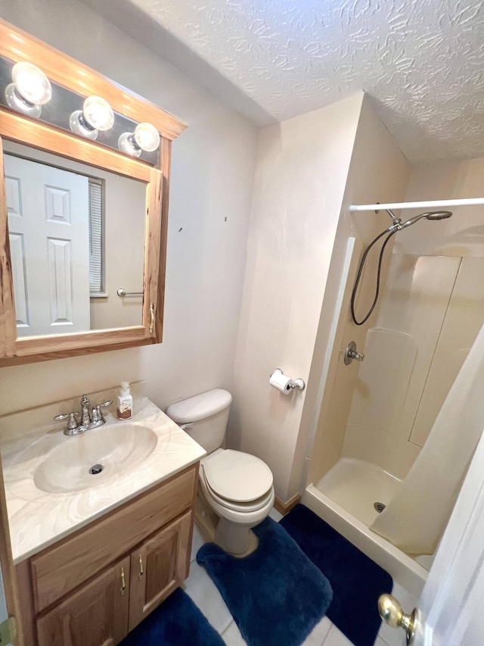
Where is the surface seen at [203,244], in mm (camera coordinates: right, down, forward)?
(-208, -429, 1452)

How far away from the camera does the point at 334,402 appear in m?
1.81

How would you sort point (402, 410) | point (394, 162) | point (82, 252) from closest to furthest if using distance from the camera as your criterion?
point (82, 252), point (394, 162), point (402, 410)

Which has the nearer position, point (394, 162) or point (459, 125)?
point (459, 125)

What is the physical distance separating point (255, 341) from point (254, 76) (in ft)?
4.32

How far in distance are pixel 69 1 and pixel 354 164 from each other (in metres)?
1.21

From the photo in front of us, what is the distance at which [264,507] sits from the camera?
1308 millimetres

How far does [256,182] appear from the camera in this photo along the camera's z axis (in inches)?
62.9

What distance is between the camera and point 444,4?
76cm

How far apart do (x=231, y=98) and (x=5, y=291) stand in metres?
1.30

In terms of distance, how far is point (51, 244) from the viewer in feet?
3.09

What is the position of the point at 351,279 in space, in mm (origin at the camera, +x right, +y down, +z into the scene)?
(615, -243, 1497)

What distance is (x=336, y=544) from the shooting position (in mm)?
1532

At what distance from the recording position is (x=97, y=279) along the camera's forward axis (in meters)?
1.07

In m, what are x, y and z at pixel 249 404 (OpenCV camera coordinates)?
(0.05, 0.55, 1.81)

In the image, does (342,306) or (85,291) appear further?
(342,306)

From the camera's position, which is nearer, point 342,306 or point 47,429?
point 47,429

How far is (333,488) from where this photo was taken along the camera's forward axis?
1.91 metres

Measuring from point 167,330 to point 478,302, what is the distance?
1.88 metres

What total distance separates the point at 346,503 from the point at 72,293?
2.08 metres

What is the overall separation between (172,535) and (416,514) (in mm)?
1226

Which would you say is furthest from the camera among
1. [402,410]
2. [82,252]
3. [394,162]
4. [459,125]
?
[402,410]

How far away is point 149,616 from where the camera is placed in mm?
1139
